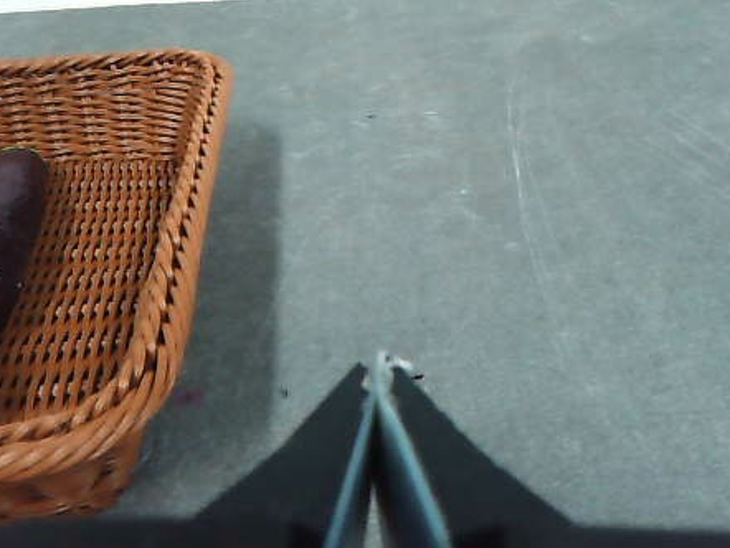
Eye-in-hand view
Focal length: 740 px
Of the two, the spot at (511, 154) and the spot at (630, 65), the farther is the spot at (630, 65).
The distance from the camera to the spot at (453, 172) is 42.6 cm.
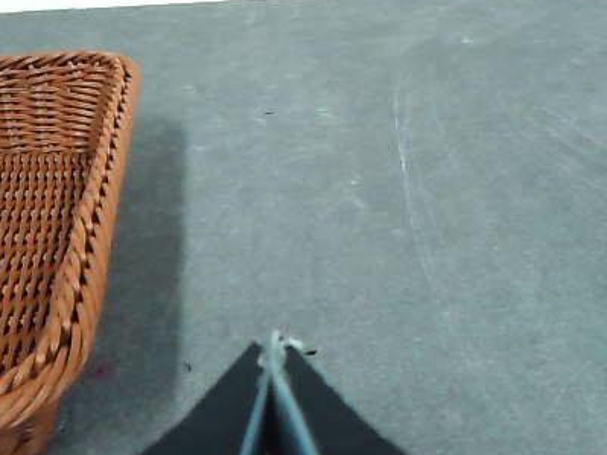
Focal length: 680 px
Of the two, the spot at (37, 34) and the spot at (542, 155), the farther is the spot at (37, 34).
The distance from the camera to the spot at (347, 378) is 28.6 cm.
